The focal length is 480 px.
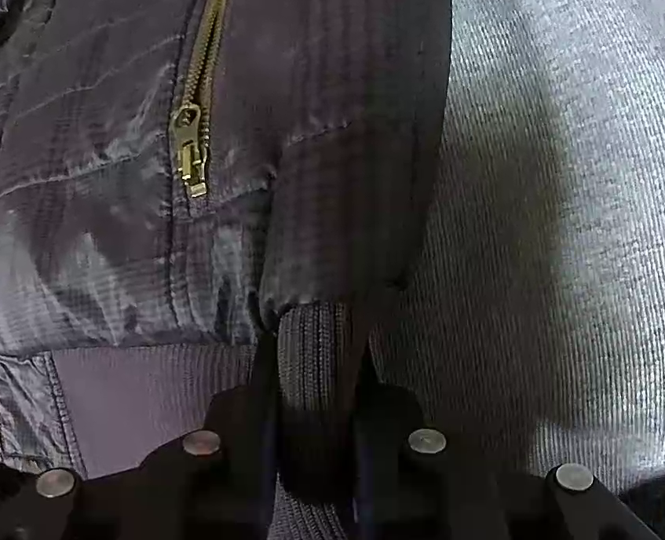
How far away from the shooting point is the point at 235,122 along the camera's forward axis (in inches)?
5.22

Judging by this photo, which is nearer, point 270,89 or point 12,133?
point 270,89

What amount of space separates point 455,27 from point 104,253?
0.465ft

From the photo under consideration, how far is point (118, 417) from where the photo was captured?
160 millimetres

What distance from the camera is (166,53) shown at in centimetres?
16.6

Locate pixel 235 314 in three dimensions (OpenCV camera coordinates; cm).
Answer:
(-2.6, 1.2, 12.8)

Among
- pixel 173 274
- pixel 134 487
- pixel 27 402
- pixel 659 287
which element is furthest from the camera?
pixel 27 402

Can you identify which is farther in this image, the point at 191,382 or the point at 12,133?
the point at 12,133

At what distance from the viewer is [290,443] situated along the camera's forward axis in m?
0.10

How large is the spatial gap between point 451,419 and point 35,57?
309mm

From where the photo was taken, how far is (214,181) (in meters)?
0.13

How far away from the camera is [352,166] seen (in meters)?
0.11

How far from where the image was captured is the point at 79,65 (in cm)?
20.3

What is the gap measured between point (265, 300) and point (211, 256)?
31 millimetres

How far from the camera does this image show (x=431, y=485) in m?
0.08

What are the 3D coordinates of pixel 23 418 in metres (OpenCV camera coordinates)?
(-0.146, 0.076, 0.191)

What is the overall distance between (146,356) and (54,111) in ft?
0.45

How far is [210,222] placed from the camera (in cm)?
13.2

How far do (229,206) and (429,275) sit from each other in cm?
5.8

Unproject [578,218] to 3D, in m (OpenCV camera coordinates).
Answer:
(0.066, -0.012, 0.118)

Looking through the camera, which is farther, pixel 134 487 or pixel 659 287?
pixel 659 287

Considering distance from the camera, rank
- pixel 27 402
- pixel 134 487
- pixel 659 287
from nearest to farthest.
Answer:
1. pixel 134 487
2. pixel 659 287
3. pixel 27 402
